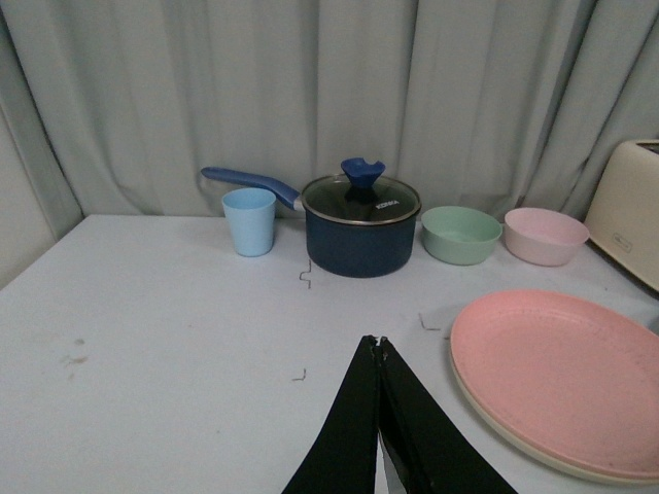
Input: Tell me how far into the scene the pink plate at (565, 374) sits, measured from the camera. Give it in centimetres. Roughly is fine. Answer in a sentence.
Output: The camera sees the pink plate at (565, 374) at a depth of 41 cm.
Input: Tell me how far into the scene pixel (321, 234) sits, measured from the camera. Give it in centimetres. Roughly is fine. Answer in a sentence.
Output: The camera sees pixel (321, 234) at a depth of 55 cm.
Input: Tell me how far into the scene pixel (161, 60) sits, measured from the camera. Give it in centimetres. Roughly is fine. Answer in a sentence.
Output: The camera sees pixel (161, 60) at a depth of 54 cm.
Input: Tell me how far into the scene pixel (38, 196) sits, measured from the camera. Give it in centimetres. Roughly is fine. Answer in a sentence.
Output: The camera sees pixel (38, 196) at a depth of 60 cm.
Input: Tell me how far into the scene pixel (114, 331) sits, measured from the camera. Give it in centimetres. Roughly is fine. Answer in a sentence.
Output: The camera sees pixel (114, 331) at a depth of 47 cm.
